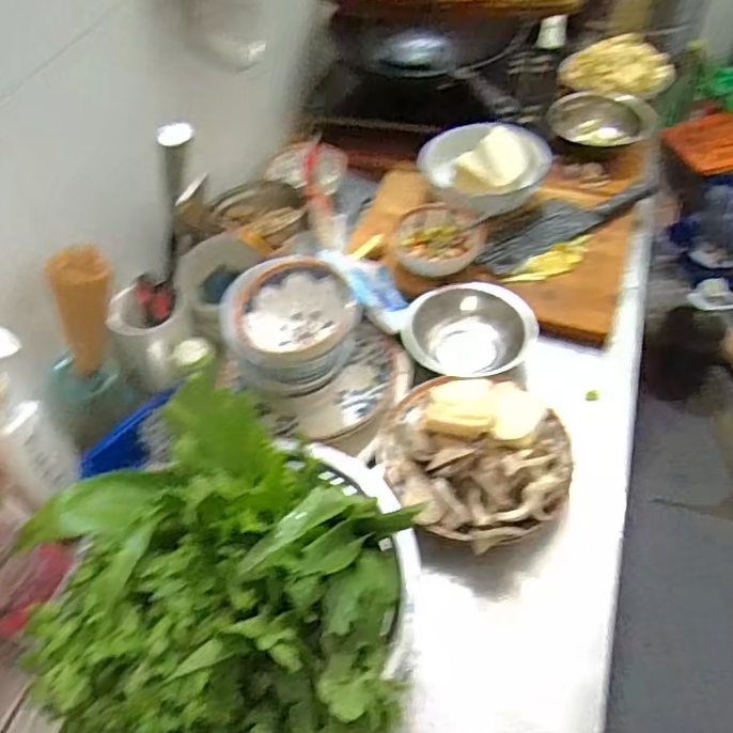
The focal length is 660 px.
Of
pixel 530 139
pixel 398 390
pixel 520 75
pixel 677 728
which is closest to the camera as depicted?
pixel 398 390

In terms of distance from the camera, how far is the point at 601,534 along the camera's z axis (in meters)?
0.671

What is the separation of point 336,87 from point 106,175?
56.9 cm

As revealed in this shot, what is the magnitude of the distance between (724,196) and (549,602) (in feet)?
5.251

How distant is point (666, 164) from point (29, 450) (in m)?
1.837

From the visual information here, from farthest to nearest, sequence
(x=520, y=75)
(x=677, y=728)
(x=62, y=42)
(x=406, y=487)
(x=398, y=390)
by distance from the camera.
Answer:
(x=677, y=728)
(x=520, y=75)
(x=398, y=390)
(x=406, y=487)
(x=62, y=42)

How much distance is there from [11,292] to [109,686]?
1.211 ft

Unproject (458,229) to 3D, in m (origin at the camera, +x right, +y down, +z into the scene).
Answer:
(0.122, -0.181, 0.864)

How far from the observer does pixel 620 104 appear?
3.262ft

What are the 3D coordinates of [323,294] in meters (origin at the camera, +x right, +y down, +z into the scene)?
(-0.045, -0.074, 0.676)

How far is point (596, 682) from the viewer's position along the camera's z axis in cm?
57.7

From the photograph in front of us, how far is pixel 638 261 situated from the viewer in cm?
90.8

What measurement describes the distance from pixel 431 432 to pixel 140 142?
16.89 inches

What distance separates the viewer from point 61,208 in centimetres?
62.7

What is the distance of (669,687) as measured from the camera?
1526 millimetres

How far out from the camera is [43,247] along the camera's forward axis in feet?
2.059

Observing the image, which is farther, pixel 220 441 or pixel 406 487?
pixel 406 487

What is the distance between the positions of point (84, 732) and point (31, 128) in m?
0.479

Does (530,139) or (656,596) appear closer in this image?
(530,139)

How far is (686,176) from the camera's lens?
1.858 meters

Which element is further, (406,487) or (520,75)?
(520,75)

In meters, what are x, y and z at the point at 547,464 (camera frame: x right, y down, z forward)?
(0.182, 0.098, 0.658)

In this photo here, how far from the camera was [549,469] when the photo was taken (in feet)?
2.155
